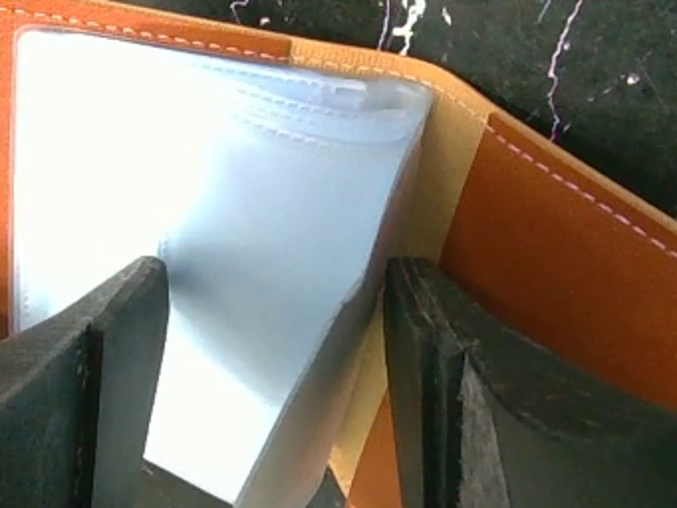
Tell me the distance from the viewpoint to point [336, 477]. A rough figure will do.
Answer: 7 in.
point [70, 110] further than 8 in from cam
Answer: No.
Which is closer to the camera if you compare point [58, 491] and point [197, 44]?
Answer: Point [58, 491].
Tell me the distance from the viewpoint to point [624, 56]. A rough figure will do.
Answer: 5 in.
